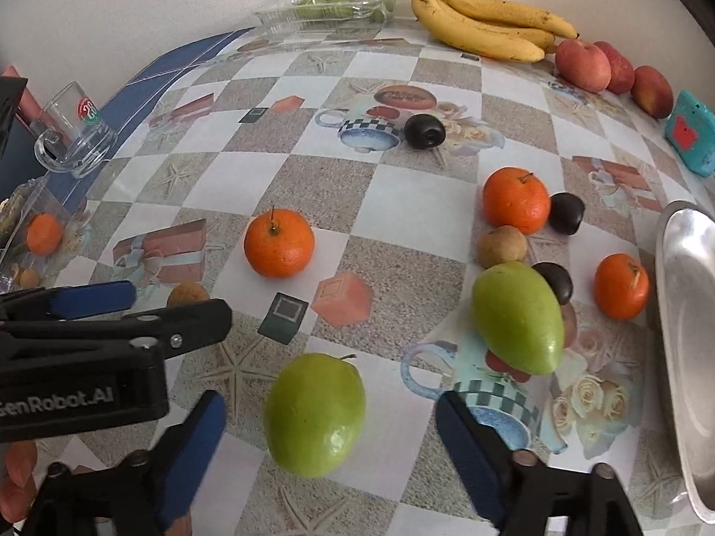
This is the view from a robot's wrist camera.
Using the green pear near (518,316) as the origin, is the green apple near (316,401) up or down along the image's vertical axis? down
I'm curious, is the green apple wider than 0.08 meters? Answer yes or no. No
Which is it in the photo: is the green pear to the left or to the right of the green apple? right
